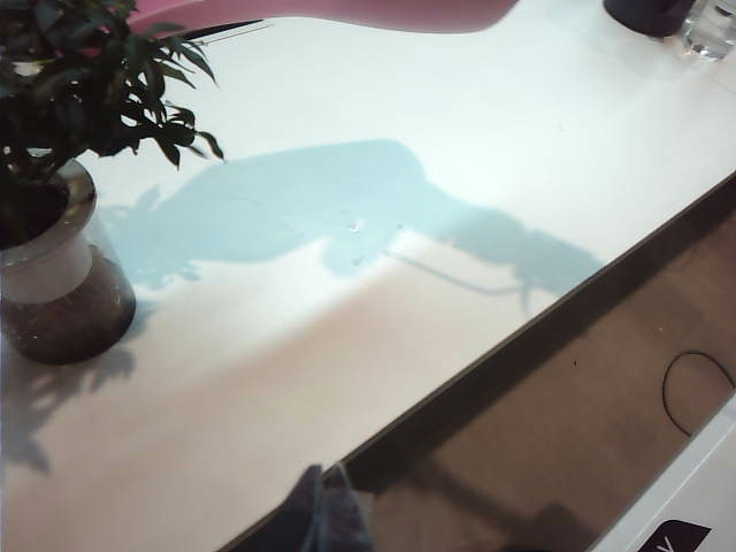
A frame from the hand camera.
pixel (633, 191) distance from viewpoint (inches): 25
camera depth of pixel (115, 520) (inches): 14
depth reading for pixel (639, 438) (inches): 48
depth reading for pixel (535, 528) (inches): 43
